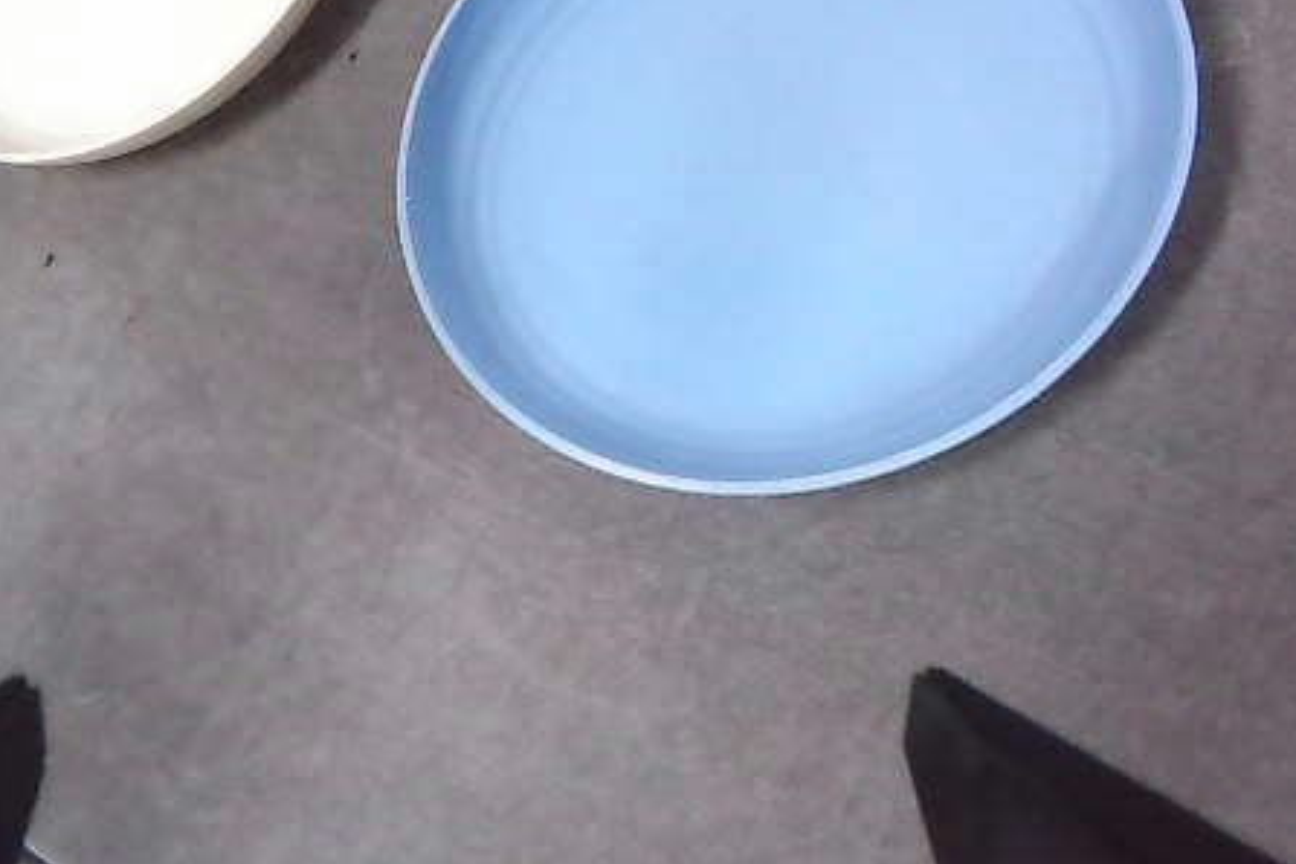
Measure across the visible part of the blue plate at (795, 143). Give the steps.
True size ≈ 19.8 cm
Opposite edges: (410, 271), (1183, 14)
Apparent size = sqrt((1183 - 410)^2 + (271 - 14)^2) = 815 px
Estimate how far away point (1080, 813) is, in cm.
9.3
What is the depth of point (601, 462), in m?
0.326
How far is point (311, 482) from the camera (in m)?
0.375
